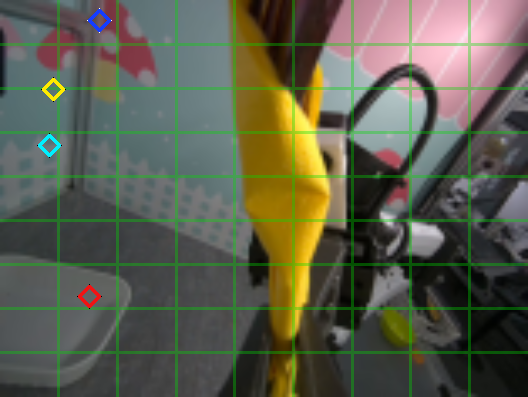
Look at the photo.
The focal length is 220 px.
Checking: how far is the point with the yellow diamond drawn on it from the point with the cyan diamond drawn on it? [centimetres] 13.9
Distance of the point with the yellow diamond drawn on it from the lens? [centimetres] 58.3
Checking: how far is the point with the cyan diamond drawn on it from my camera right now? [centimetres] 63.7
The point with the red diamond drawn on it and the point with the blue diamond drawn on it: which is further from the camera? point with the blue diamond drawn on it
